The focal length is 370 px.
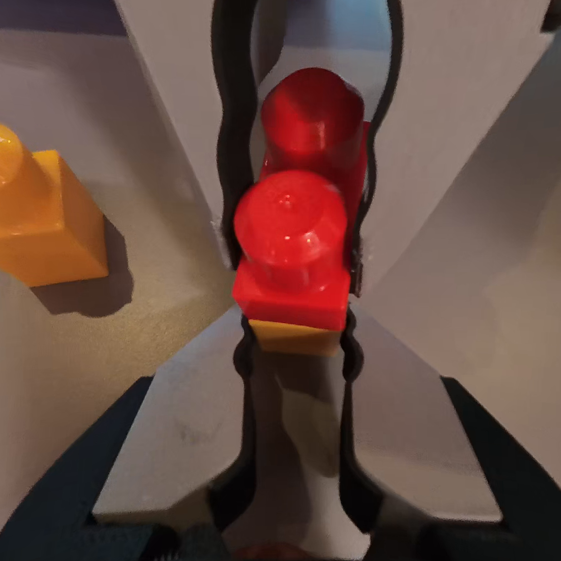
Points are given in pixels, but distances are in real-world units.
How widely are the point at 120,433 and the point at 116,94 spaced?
176 millimetres

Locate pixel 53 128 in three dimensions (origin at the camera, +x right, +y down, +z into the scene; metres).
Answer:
(-0.103, -0.066, 0.188)

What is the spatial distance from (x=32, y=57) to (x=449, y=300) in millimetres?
230

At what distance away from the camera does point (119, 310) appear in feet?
0.508

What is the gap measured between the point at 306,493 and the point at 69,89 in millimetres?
214

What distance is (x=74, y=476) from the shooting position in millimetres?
66

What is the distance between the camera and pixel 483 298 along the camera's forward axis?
167 millimetres

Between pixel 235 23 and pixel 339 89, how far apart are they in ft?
0.099

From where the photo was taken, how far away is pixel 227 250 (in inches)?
4.18

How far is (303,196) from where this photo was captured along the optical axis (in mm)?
86

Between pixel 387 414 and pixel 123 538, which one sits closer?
pixel 123 538

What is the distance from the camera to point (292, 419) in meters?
0.140

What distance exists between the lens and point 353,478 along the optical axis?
0.214 feet

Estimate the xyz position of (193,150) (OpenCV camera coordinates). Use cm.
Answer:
(-1.9, -2.8, 8.9)

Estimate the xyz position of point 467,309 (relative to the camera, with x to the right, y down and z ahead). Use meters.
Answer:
(0.087, 0.015, 0.164)

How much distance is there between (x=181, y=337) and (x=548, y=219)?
18.9 cm

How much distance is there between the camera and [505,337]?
0.160 m

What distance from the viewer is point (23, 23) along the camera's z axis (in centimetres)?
21.1

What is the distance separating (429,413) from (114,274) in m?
0.136
